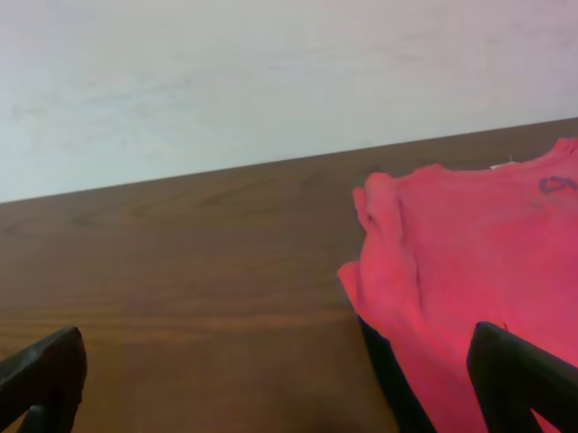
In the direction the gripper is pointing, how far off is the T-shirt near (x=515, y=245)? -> 23.6 centimeters.
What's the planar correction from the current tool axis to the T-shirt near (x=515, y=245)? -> 21.7 centimeters right and 9.9 centimeters down.
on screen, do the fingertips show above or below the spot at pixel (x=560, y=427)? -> Above.
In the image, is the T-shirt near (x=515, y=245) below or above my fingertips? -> Above.
